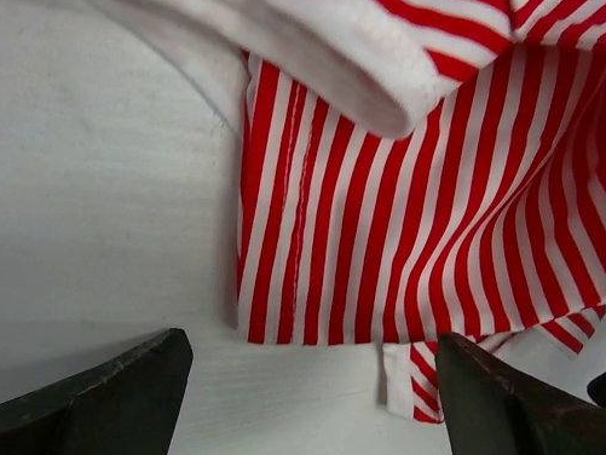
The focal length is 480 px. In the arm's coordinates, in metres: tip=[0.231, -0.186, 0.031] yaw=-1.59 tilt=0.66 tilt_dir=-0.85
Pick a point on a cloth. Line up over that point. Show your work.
Cloth: pixel (484, 166)
Spot straight below the gripper: (294, 327)
Error right in the image ≈ 0.066 m
Error up in the image ≈ 0.048 m
Image right, in the arm's axes = (cos(yaw), sin(yaw)) = (cos(-1.59), sin(-1.59)) = (-0.019, -1.000)
Image up, in the arm's axes = (-sin(yaw), cos(yaw)) = (1.000, -0.019)
Move = error right × image right + error up × image up = 0.066 × (-0.019, -1.000) + 0.048 × (1.000, -0.019) = (0.047, -0.067) m
Goal = tip + move = (0.231, -0.186) + (0.047, -0.067) = (0.278, -0.253) m
Distance to move = √(0.047² + (-0.067)²) = 0.082 m
Lined up to begin with (within 0.02 m)? 0.082 ≥ 0.02, so no
